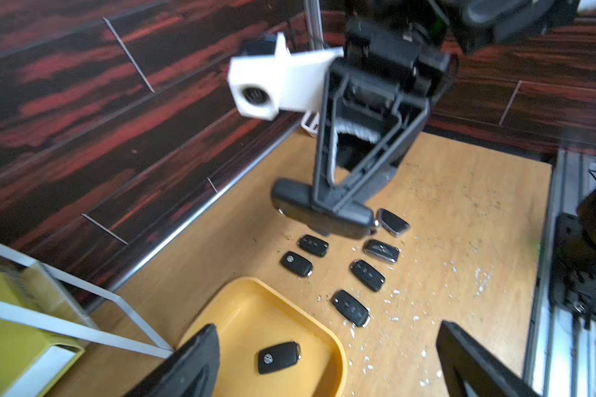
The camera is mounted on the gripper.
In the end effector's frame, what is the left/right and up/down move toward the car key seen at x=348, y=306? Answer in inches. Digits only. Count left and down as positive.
[-1.6, 9.5]
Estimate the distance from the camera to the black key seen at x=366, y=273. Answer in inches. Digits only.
17.0
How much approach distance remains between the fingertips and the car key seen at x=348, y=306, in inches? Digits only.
8.7
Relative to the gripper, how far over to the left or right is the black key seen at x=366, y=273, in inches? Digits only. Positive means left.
-3.0
